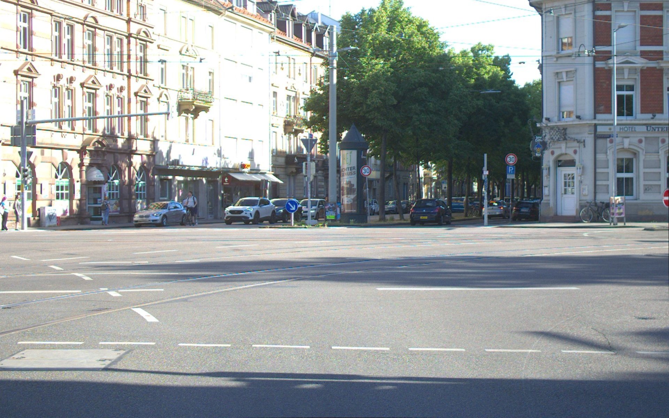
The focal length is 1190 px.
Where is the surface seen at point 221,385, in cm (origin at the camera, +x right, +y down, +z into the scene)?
(-83, 134, 890)

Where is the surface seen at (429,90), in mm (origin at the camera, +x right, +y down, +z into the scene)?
(5561, -6489, 68310)

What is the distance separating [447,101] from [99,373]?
2399 inches

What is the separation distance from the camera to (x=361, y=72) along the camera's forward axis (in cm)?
6874

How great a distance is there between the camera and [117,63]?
70848 millimetres

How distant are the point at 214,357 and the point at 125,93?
207 feet

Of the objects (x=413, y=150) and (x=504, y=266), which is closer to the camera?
(x=504, y=266)

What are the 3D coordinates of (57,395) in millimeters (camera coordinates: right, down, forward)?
(-1918, 1318, 8322)

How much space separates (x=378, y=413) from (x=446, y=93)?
2476 inches

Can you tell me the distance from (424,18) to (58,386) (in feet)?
205

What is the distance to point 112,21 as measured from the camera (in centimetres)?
7003

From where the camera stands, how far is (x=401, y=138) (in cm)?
7429

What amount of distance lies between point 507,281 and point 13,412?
39.2 feet

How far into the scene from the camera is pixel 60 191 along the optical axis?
64048 millimetres

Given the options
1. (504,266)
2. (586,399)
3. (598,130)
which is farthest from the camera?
(598,130)

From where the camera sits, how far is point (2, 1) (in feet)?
193

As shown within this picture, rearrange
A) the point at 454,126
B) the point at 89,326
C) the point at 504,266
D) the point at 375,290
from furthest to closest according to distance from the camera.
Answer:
the point at 454,126 > the point at 504,266 > the point at 375,290 > the point at 89,326

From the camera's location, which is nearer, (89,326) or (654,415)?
(654,415)

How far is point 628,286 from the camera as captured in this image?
17676 mm

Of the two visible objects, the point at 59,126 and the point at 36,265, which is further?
the point at 59,126

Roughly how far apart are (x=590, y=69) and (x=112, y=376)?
169 feet

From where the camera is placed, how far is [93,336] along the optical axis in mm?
11453

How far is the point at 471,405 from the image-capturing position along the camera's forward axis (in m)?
8.25
